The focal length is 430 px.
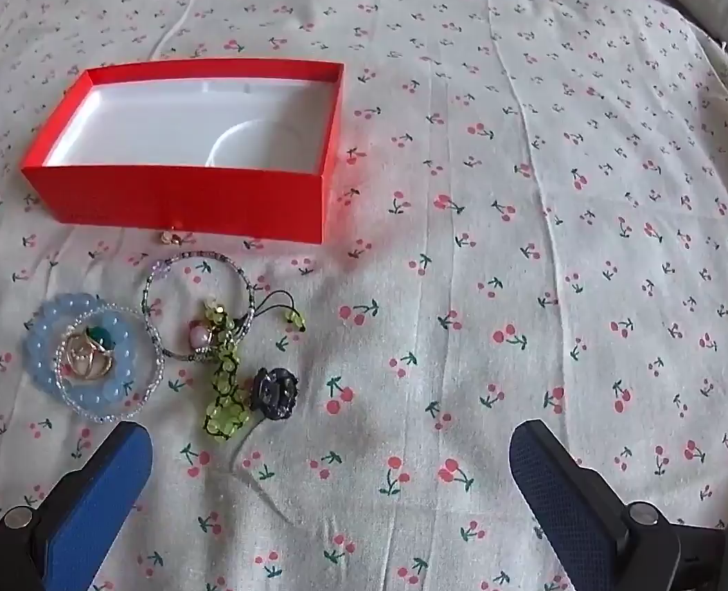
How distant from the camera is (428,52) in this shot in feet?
1.048

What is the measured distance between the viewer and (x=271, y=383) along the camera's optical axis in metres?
0.186

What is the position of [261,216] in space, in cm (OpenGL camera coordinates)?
(-5.3, 4.1, -21.4)

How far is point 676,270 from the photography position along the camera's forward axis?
238 mm

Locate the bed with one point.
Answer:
(487,286)

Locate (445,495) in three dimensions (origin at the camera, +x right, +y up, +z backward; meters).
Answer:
(0.038, -0.089, -0.173)

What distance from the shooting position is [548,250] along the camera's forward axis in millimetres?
236

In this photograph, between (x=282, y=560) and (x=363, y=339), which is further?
(x=363, y=339)

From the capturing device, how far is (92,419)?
178 mm

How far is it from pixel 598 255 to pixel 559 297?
0.048 m

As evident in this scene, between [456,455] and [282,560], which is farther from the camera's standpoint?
[456,455]

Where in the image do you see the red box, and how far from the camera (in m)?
(182,203), 0.206 m

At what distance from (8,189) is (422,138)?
1.002ft

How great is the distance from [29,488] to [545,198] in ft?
1.141

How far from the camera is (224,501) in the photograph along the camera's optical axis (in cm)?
16.5

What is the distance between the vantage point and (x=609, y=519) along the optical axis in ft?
0.206

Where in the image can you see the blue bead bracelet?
[71,362]

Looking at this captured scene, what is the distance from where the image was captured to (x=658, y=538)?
5.5 centimetres

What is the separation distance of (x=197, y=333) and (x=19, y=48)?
1.478 ft

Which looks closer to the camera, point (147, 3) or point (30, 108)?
point (30, 108)
